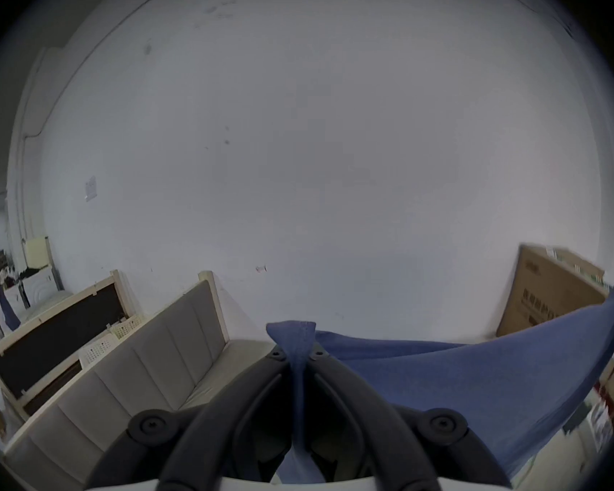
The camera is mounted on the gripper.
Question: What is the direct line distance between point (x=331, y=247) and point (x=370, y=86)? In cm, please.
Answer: Approximately 65.1 centimeters.

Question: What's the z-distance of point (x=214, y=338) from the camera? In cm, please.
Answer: 82.4 centimeters from the camera.

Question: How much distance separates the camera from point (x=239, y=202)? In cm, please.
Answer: The camera is 79.3 centimeters from point (x=239, y=202).

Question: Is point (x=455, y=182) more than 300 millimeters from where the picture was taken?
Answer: yes

